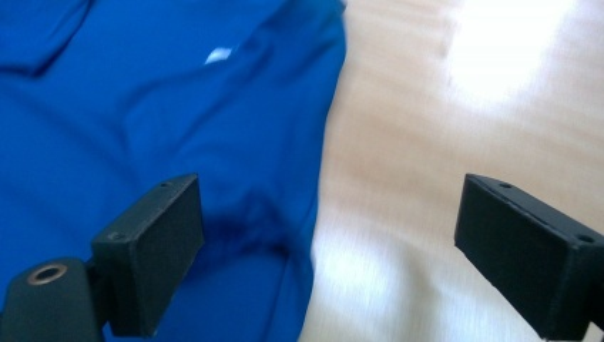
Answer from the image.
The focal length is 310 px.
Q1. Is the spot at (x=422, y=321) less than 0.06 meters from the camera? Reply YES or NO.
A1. NO

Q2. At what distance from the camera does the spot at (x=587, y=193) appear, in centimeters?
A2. 13.3 centimeters

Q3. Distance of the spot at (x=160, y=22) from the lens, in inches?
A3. 8.2 inches

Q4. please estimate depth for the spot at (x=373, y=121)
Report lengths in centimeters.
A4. 15.7 centimeters

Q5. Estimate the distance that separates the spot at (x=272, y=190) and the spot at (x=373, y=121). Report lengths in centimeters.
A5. 6.6 centimeters

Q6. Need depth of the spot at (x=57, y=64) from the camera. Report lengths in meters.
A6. 0.188 meters

